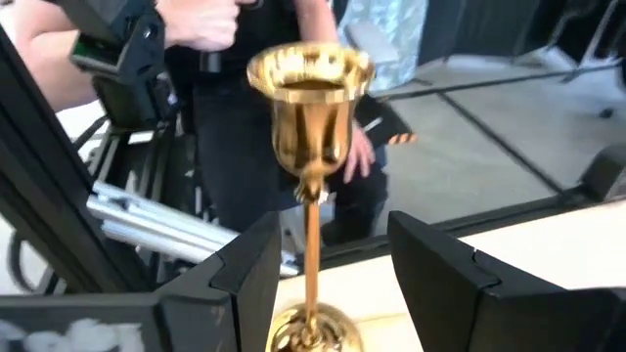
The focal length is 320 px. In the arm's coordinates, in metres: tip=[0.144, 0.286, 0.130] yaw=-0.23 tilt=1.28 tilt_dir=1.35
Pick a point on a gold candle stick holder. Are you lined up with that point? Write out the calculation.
Gold candle stick holder: pixel (314, 76)
Where the gripper would land if lowered straight down: (341, 229)
Offset right in the picture ≈ -0.006 m
Offset up in the picture ≈ 0.014 m
Picture right, in the arm's axes = (cos(yaw), sin(yaw)) = (cos(-0.23), sin(-0.23)) = (0.974, -0.228)
Picture up, in the arm's axes = (-sin(yaw), cos(yaw)) = (0.228, 0.974)
Move = offset right * picture right + offset up * picture up = -0.006 * (0.974, -0.228) + 0.014 * (0.228, 0.974) = (-0.003, 0.015) m
Target = tip + move = (0.144, 0.286) + (-0.003, 0.015) = (0.141, 0.301) m
Distance to move = sqrt((-0.003)^2 + 0.015^2) = 0.015 m
Lined up (within 0.02 m)? 0.015 < 0.02, so yes
